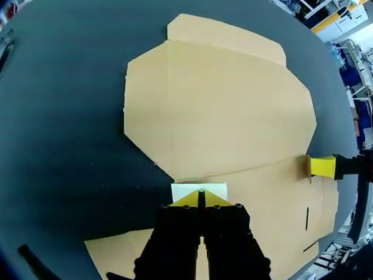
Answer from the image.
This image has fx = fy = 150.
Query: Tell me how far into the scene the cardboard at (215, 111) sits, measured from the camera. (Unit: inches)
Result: Roughly 5.3 inches
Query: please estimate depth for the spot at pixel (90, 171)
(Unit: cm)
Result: Roughly 10.4 centimetres
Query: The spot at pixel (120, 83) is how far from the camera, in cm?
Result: Roughly 11.9 centimetres
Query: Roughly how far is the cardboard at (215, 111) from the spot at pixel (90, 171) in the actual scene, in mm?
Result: Roughly 122 millimetres
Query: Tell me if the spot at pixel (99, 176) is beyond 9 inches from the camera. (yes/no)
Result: No
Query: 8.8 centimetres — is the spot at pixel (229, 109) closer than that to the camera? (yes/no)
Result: No
